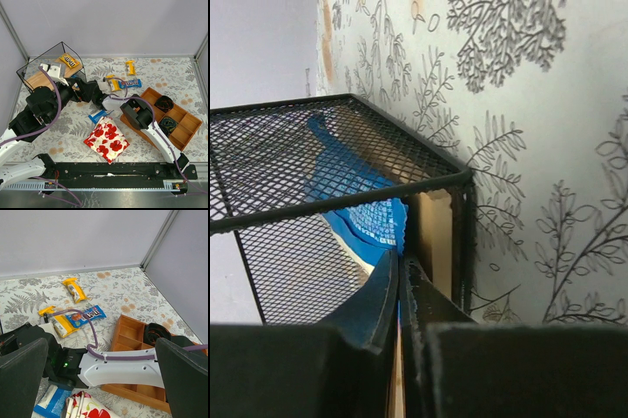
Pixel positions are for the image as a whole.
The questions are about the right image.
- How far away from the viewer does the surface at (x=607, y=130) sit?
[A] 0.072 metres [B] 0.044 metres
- [A]
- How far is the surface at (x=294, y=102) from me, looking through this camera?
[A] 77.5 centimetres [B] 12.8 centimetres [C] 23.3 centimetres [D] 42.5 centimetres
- [C]
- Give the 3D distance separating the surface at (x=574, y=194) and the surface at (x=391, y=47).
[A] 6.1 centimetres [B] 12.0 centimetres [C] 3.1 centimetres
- [B]
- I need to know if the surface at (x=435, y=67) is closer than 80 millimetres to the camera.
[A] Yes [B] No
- [B]
